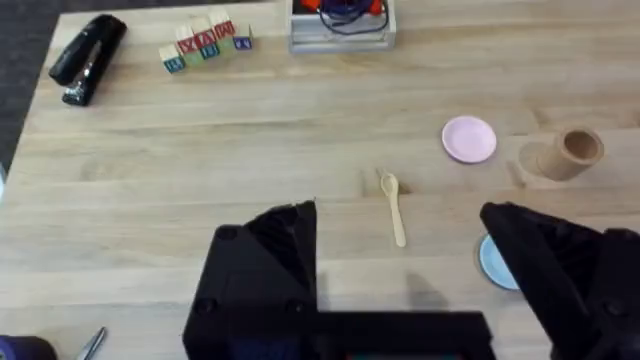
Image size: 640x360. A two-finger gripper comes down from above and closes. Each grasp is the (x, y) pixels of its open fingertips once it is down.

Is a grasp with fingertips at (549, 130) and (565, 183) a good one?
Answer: Yes

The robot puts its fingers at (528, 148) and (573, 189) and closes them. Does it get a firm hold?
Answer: No

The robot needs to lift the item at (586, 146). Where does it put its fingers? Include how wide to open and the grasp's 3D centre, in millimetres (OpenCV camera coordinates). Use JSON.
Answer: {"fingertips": [[545, 135], [590, 176]], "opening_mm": 79, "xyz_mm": [353, -39, 513]}

